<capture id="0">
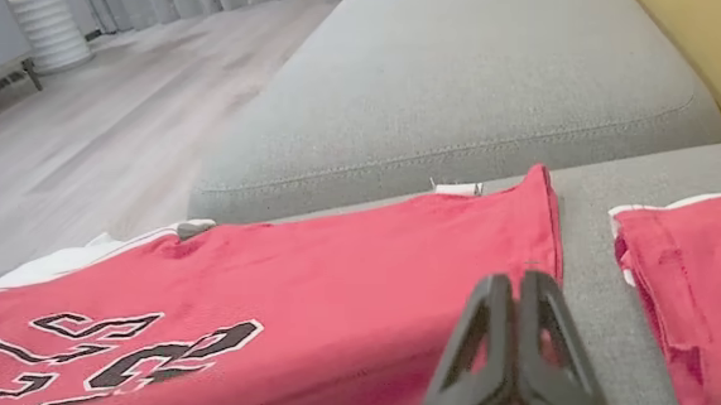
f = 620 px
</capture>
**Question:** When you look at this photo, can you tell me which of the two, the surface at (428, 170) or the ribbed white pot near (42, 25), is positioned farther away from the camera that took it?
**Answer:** The ribbed white pot near (42, 25)

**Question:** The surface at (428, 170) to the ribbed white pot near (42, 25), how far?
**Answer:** About 309.3 cm

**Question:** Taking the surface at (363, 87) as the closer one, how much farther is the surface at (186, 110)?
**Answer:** About 149.2 cm

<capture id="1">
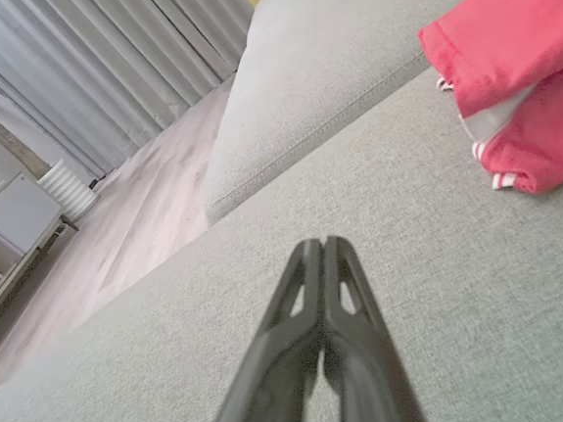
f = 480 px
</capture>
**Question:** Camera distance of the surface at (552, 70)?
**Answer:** About 19.6 cm

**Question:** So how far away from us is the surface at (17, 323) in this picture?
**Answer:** About 242.0 cm

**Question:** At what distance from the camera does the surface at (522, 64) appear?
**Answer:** About 20.2 cm

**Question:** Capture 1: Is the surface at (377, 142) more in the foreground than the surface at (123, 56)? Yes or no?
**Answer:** Yes

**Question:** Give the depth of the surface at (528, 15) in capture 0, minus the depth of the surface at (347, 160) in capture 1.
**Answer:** 42.8 cm

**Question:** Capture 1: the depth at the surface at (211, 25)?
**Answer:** About 350.8 cm

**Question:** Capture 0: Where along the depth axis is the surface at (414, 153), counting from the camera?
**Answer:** About 58.9 cm

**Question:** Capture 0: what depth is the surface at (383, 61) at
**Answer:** About 75.0 cm

